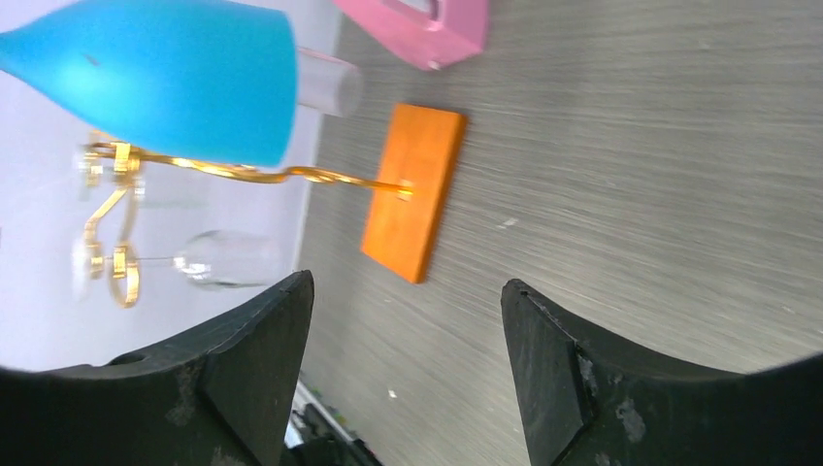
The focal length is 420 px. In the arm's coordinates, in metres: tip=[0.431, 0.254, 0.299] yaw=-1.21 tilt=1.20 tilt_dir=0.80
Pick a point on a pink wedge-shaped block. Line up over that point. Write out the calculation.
Pink wedge-shaped block: pixel (433, 36)
Where the gripper would land: (662, 285)
Error right in the image ≈ -0.190 m
Error up in the image ≈ 0.270 m
Image right, in the arm's axes = (cos(yaw), sin(yaw)) = (cos(-1.21), sin(-1.21)) = (0.353, -0.936)
Image up, in the arm's axes = (-sin(yaw), cos(yaw)) = (0.936, 0.353)
Move = error right × image right + error up × image up = -0.190 × (0.353, -0.936) + 0.270 × (0.936, 0.353) = (0.186, 0.273) m
New position = tip + move = (0.431, 0.254) + (0.186, 0.273) = (0.617, 0.527) m
Distance to move = √(0.186² + 0.273²) = 0.330 m
Already lined up (within 0.02 m)? 0.330 ≥ 0.02, so no
